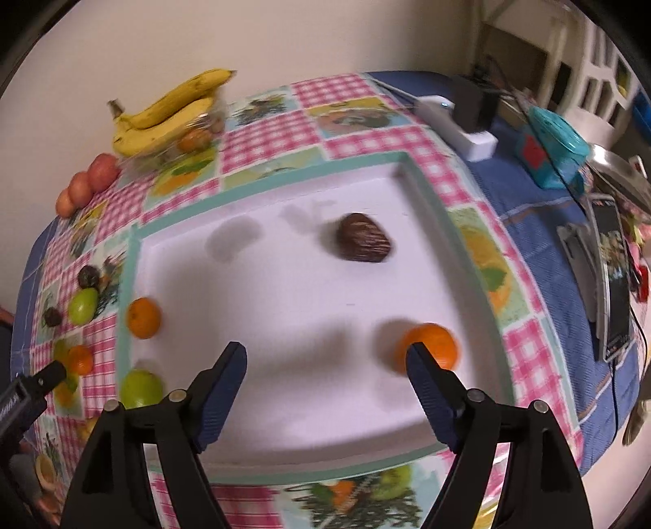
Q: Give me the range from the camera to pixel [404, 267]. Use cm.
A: 18.5 centimeters
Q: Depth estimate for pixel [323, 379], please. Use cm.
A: 16.0 centimeters
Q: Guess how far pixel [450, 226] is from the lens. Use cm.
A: 16.8 centimeters
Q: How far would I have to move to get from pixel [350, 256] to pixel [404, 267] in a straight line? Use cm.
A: 4.3 centimeters
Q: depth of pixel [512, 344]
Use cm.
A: 15.1 centimeters
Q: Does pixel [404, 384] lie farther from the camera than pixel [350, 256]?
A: no
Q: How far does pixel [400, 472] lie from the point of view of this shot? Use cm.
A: 12.7 centimeters
